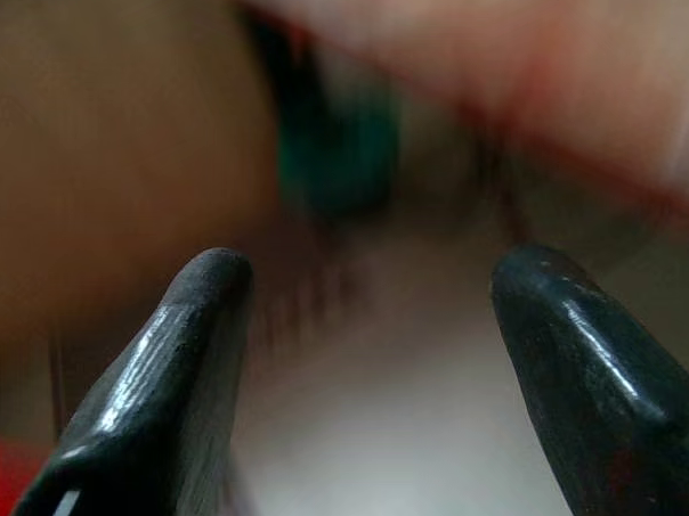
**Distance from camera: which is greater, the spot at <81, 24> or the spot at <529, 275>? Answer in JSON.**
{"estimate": "spot at <81, 24>"}

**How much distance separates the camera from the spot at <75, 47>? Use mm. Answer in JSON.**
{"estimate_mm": 902}

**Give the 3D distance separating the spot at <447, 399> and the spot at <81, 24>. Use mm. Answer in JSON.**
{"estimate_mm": 1004}

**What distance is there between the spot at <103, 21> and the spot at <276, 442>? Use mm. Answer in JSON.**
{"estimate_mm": 886}

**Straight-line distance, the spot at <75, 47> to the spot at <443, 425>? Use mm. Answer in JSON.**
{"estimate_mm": 1012}

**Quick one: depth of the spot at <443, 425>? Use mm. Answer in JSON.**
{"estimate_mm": 845}

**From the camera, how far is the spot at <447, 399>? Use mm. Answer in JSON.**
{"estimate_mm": 862}

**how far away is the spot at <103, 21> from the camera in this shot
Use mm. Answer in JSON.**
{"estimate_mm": 899}

